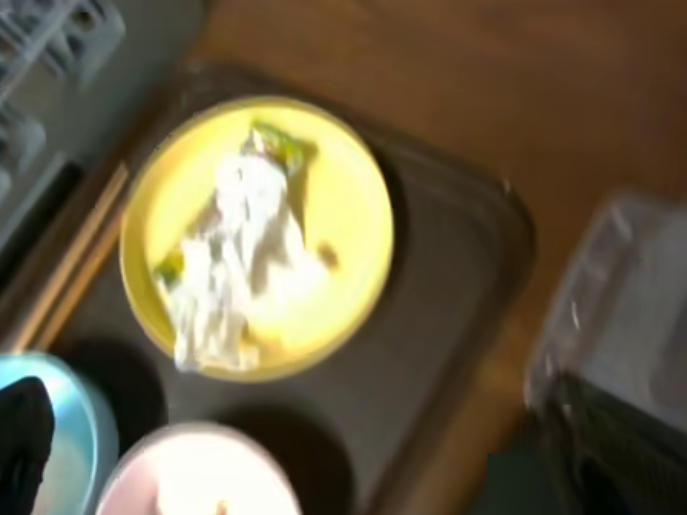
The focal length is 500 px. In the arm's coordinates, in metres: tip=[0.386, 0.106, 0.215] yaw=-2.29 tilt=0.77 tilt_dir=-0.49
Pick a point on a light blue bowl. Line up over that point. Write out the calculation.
Light blue bowl: at (95, 431)
Where the gripper would land: (369, 407)
Error right in the picture ≈ -0.153 m
Error up in the picture ≈ -0.014 m
Picture right, in the arm's axes = (cos(yaw), sin(yaw)) = (cos(-2.29), sin(-2.29)) = (-0.659, -0.752)
Picture up, in the arm's axes = (-sin(yaw), cos(yaw)) = (0.752, -0.659)
Move = error right × picture right + error up × picture up = -0.153 × (-0.659, -0.752) + (-0.014) × (0.752, -0.659) = (0.090, 0.124) m
Target = tip + move = (0.386, 0.106) + (0.090, 0.124) = (0.476, 0.230) m
Length of the move = √(0.090² + 0.124²) = 0.153 m
Lined up already (within 0.02 m)? 0.153 ≥ 0.02, so no
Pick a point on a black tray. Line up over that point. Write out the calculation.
Black tray: at (350, 414)
Where the gripper would land: (369, 407)
Error right in the picture ≈ -0.011 m
Error up in the picture ≈ -0.004 m
Picture right, in the arm's axes = (cos(yaw), sin(yaw)) = (cos(-2.29), sin(-2.29)) = (-0.659, -0.752)
Picture up, in the arm's axes = (-sin(yaw), cos(yaw)) = (0.752, -0.659)
Move = error right × picture right + error up × picture up = -0.011 × (-0.659, -0.752) + (-0.004) × (0.752, -0.659) = (0.004, 0.011) m
Target = tip + move = (0.386, 0.106) + (0.004, 0.011) = (0.390, 0.117) m
Length of the move = √(0.004² + 0.011²) = 0.012 m
Lined up already (within 0.02 m)? 0.012 < 0.02, so yes
